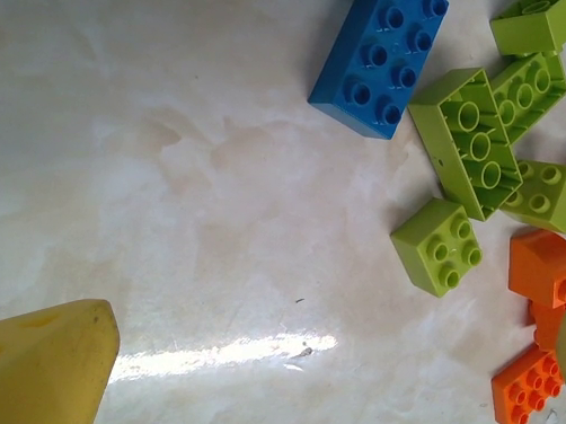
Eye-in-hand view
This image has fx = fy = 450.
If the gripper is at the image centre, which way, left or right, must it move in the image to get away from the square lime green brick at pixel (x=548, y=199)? left
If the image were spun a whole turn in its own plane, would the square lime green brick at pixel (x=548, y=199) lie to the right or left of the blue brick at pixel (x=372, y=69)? right
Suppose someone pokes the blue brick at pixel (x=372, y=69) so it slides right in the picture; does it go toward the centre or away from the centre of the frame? away from the centre
